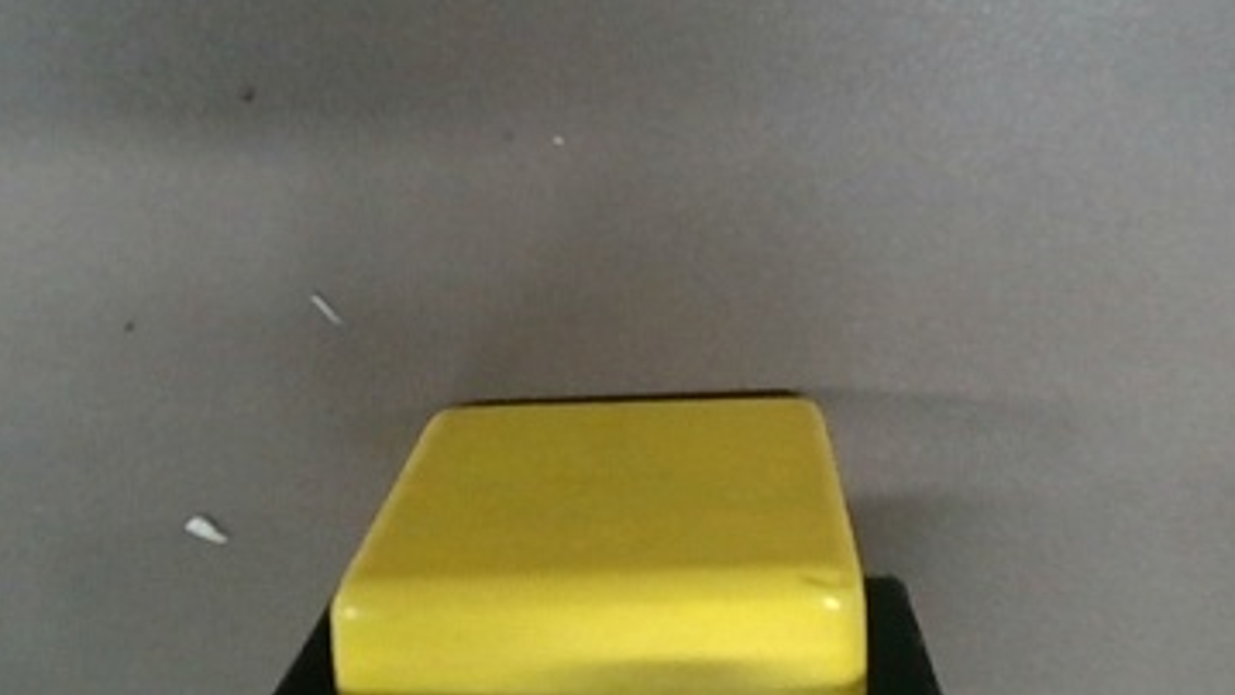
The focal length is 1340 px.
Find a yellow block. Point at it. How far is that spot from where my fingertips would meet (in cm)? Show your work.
Where the fingertips would meet: at (622, 641), depth ≈ 16.4 cm
Yellow block: at (600, 607), depth ≈ 12.4 cm
Ahead = object depth − fingertip depth = 12.4 − 16.4 = -4.0 cm
Right of the fingertips ≈ 0.1 cm
Down from the fingertips ≈ -1.8 cm
Straight-line distance = √(ahead² + right² + down²) = √((-4.0)² + 0.1² + (-1.8)²) = 4.4 cm
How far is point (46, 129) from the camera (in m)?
0.157
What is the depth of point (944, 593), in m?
0.174
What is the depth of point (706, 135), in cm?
16.1
